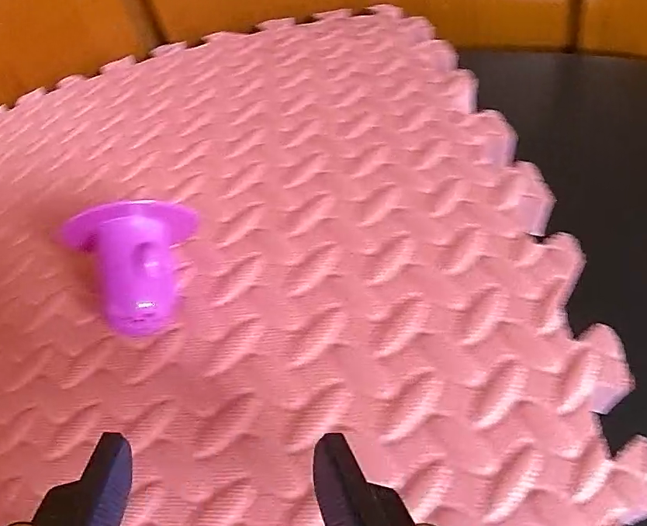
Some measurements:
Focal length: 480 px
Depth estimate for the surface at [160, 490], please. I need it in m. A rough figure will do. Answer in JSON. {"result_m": 0.14}
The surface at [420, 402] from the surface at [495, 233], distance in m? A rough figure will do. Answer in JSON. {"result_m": 0.08}
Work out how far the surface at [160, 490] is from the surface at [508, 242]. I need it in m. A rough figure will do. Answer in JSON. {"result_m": 0.17}
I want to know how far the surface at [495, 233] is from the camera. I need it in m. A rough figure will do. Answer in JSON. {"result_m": 0.20}
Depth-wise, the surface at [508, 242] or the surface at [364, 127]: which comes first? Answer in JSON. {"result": "surface at [508, 242]"}
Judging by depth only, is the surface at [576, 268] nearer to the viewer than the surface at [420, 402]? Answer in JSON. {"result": false}
